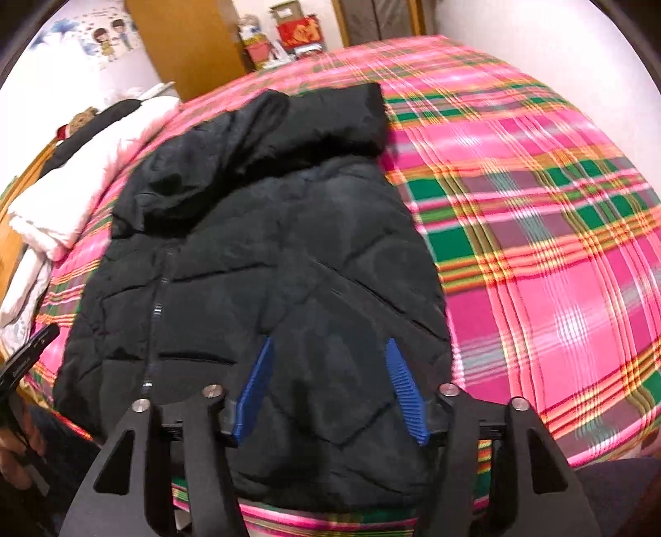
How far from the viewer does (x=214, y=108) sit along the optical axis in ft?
2.295

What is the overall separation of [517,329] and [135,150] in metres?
1.231

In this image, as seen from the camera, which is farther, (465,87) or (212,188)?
(465,87)

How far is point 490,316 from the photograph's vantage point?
0.166 meters

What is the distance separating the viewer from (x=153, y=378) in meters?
0.177

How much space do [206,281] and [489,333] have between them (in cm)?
23.9

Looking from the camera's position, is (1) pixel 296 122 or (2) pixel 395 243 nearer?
(2) pixel 395 243

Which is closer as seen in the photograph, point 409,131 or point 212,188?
point 212,188

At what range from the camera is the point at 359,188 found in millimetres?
222

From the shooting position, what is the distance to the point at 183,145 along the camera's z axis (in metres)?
0.275

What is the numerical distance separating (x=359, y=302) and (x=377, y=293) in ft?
0.045

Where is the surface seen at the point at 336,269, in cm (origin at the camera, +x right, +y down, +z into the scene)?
(0.5, -0.7, 18.8)

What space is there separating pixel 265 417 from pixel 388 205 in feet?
0.626

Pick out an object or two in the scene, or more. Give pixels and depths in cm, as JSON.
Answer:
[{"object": "jacket", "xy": [269, 231], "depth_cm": 22.1}]

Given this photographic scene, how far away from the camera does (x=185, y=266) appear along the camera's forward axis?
226 millimetres

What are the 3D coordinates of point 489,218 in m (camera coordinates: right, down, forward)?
(0.156, -0.058, 0.207)

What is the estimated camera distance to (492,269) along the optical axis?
0.183 m

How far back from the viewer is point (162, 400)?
163mm
